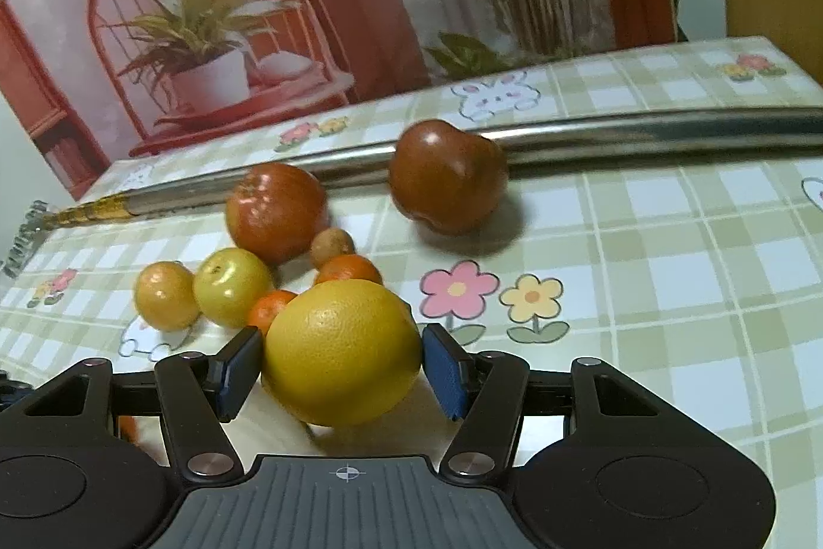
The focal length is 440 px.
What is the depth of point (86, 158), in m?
0.865
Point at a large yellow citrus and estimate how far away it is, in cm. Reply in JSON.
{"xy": [342, 338], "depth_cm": 12.2}
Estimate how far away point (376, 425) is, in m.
0.189
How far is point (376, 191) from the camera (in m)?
0.326
